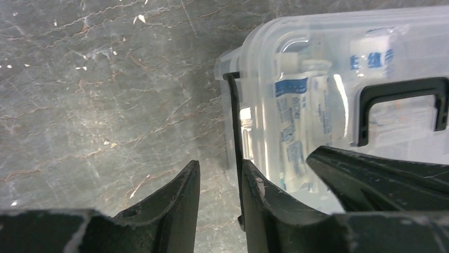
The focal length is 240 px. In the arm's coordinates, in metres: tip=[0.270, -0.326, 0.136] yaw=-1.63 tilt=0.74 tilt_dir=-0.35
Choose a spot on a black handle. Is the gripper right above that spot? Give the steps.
Black handle: at (380, 93)
Where the gripper would land: (192, 133)
Gap right in the picture ≈ 0.108 m
Gap up in the picture ≈ 0.043 m
Picture right, in the arm's axes = (cos(yaw), sin(yaw)) = (cos(-1.63), sin(-1.63)) = (-0.059, -0.998)
Picture up, in the arm's axes = (-sin(yaw), cos(yaw)) = (0.998, -0.059)
Move = gap right × picture right + gap up × picture up = 0.108 × (-0.059, -0.998) + 0.043 × (0.998, -0.059) = (0.037, -0.110) m
New position = tip + move = (0.270, -0.326) + (0.037, -0.110) = (0.307, -0.436) m
Length of the move = √(0.037² + (-0.110)²) = 0.116 m
Lined up (within 0.02 m)? 0.116 ≥ 0.02, so no
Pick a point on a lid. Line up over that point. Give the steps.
Lid: at (349, 73)
Where the gripper would land: (192, 133)
Gap right in the picture ≈ 0.085 m
Gap up in the picture ≈ 0.056 m
Picture right, in the arm's axes = (cos(yaw), sin(yaw)) = (cos(-1.63), sin(-1.63)) = (-0.059, -0.998)
Picture up, in the arm's axes = (-sin(yaw), cos(yaw)) = (0.998, -0.059)
Move = gap right × picture right + gap up × picture up = 0.085 × (-0.059, -0.998) + 0.056 × (0.998, -0.059) = (0.051, -0.088) m
New position = tip + move = (0.270, -0.326) + (0.051, -0.088) = (0.321, -0.414) m
Length of the move = √(0.051² + (-0.088)²) = 0.102 m
Lined up before moving (within 0.02 m)? 0.102 ≥ 0.02, so no
